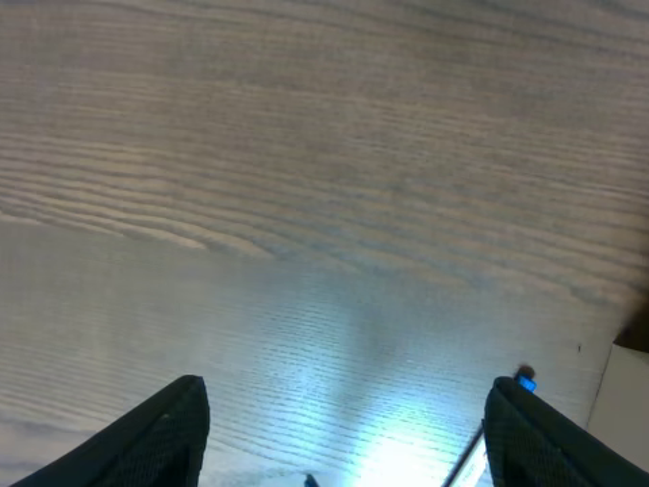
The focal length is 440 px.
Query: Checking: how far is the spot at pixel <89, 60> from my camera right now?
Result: Its depth is about 39.1 cm.
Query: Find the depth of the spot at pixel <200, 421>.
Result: Around 9.6 cm.
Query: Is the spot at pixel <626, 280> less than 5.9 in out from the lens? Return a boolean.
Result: false
